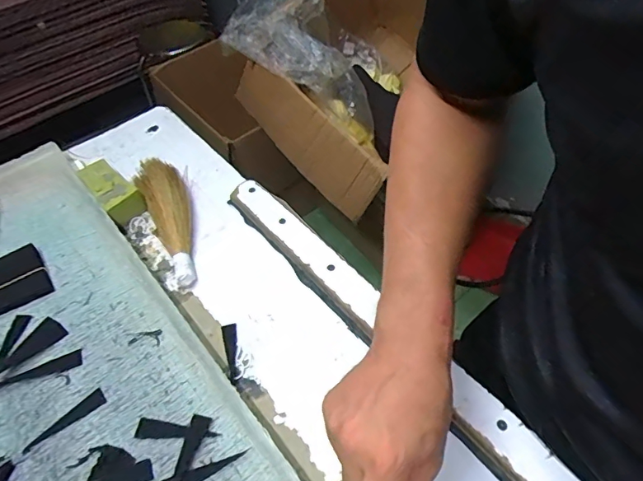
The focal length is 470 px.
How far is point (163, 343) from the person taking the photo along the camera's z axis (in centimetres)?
42.6

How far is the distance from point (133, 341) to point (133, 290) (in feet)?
0.190

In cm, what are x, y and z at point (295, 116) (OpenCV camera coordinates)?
(-6.6, -31.7, 120.6)

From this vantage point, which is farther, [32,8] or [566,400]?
[32,8]

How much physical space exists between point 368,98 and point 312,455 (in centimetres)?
105.5

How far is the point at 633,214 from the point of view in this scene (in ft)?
0.668

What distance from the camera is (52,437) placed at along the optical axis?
37.8cm

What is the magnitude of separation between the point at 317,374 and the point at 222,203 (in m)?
0.254

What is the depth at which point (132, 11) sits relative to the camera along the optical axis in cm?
226.8

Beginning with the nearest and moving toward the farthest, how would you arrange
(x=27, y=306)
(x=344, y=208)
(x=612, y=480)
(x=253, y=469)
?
(x=612, y=480), (x=253, y=469), (x=27, y=306), (x=344, y=208)

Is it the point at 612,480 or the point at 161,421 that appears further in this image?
the point at 161,421

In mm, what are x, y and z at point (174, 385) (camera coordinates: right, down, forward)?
(-125, 123, 399)

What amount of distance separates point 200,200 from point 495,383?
0.392 metres

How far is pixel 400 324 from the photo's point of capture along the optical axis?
0.348m

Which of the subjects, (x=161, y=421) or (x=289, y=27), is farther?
(x=289, y=27)

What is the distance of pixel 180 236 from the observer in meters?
0.518

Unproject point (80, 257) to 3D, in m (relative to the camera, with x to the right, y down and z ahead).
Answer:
(-0.254, 0.018, 0.496)

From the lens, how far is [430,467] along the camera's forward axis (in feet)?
1.015

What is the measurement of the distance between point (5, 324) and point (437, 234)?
0.406 metres

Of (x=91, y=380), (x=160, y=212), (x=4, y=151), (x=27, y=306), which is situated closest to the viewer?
(x=91, y=380)

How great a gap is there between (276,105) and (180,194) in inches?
29.43

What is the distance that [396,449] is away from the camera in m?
0.291

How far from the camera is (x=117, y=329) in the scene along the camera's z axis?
17.23 inches
